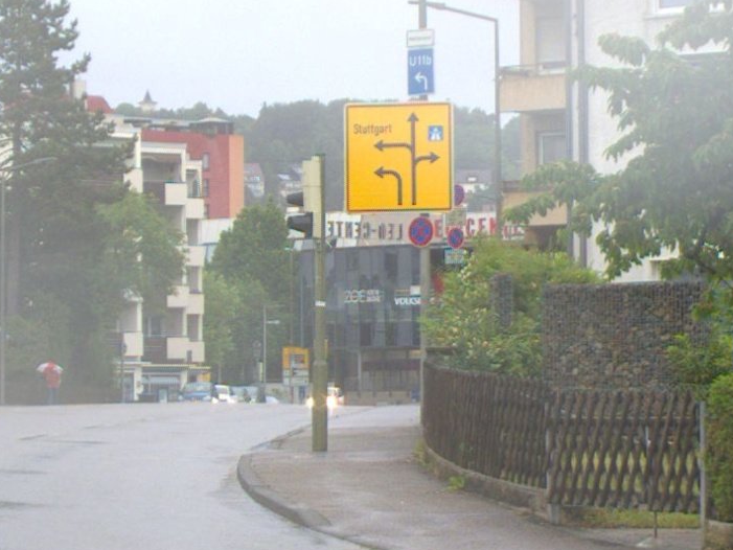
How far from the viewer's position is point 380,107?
4890cm

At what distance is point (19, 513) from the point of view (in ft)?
85.4

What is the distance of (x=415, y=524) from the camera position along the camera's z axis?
2503 centimetres

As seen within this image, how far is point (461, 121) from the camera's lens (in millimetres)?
48646

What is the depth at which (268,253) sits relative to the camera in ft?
160

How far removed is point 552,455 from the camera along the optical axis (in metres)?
26.5

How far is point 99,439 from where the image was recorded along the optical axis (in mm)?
48547
